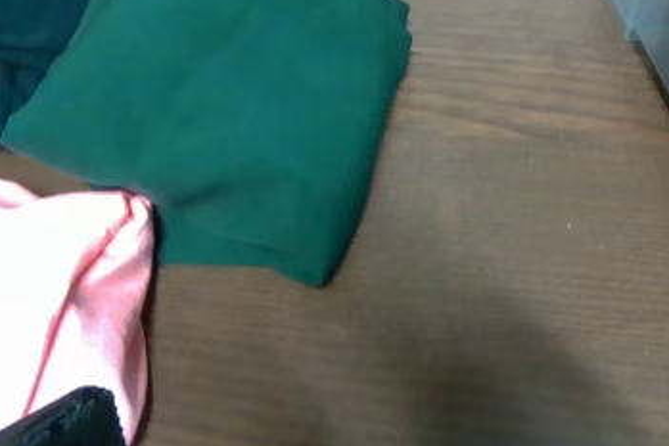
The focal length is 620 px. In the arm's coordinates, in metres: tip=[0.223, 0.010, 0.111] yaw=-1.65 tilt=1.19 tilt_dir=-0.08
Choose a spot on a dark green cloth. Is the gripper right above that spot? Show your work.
Dark green cloth: pixel (211, 100)
Spot straight below the gripper: below the image
Offset right in the image ≈ -0.072 m
Offset up in the image ≈ 0.148 m
Image right, in the arm's axes = (cos(yaw), sin(yaw)) = (cos(-1.65), sin(-1.65)) = (-0.079, -0.997)
Image up, in the arm's axes = (-sin(yaw), cos(yaw)) = (0.997, -0.079)
Move = offset right × image right + offset up × image up = -0.072 × (-0.079, -0.997) + 0.148 × (0.997, -0.079) = (0.153, 0.060) m
New position = tip + move = (0.223, 0.010) + (0.153, 0.060) = (0.376, 0.070) m
Distance to move = √(0.153² + 0.060²) = 0.164 m
Lined up (within 0.02 m)? 0.164 ≥ 0.02, so no
